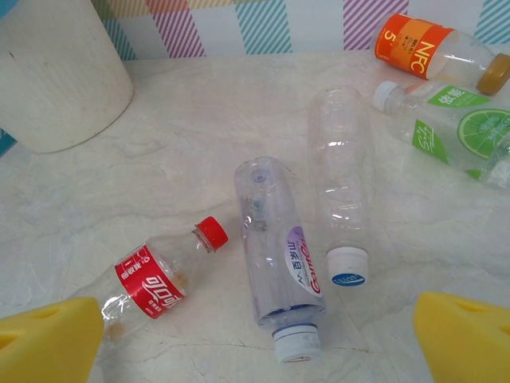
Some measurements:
(1) Say the orange-labelled bottle at pixel (x=423, y=48) is blown leftward. Does it drift toward the middle or the edge of the image?
Solution: The middle.
(2) Which side of the photo, bottom or top, should a crop start from so that the green-labelled bottle at pixel (x=455, y=128) disappears before the red-labelled bottle at pixel (x=147, y=280)?
Solution: Top.
(3) Looking from the camera, on which side of the red-labelled bottle at pixel (x=147, y=280) would you fail to find the green-labelled bottle at pixel (x=455, y=128), right or left?
Solution: Left.
(4) If the red-labelled bottle at pixel (x=147, y=280) and the orange-labelled bottle at pixel (x=423, y=48) were both pushed rightward across the camera's view, which of the orange-labelled bottle at pixel (x=423, y=48) or the red-labelled bottle at pixel (x=147, y=280) would be in the lead?
Solution: The orange-labelled bottle.
(5) Is the green-labelled bottle at pixel (x=455, y=128) lost if only the left half of the frame is kept?
Solution: Yes.
